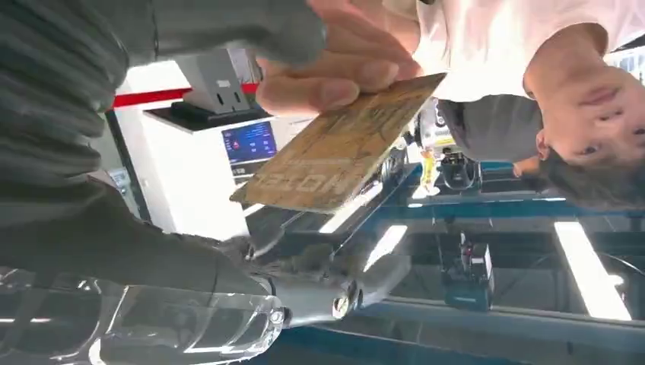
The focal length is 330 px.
Using depth, how far is the spot at [542, 326] from the spot at [214, 182]? Tell me briefly.

Straight line: 3.02 m.

Do you think the spot at [167, 181] or the spot at [595, 288] is closer to the camera? Tell me briefly.

The spot at [595, 288], by the look of it.

does the spot at [182, 110] sit further than 3 m away from the lens
True or false?

False.

The spot at [542, 326] is how far from the camera? Answer in a sentence.

The camera is 2.02 m from the spot at [542, 326].

In this picture, how far from the camera is the spot at [214, 182]? Tell me briefly.

Roughly 3.45 m from the viewpoint.

What depth does the camera see the spot at [192, 184] at? Tell me briefly.

3.28 m from the camera.

Can you estimate how far the spot at [192, 184] is from the spot at [178, 206]? Tell me briefly.

Roughly 0.26 m in a straight line.

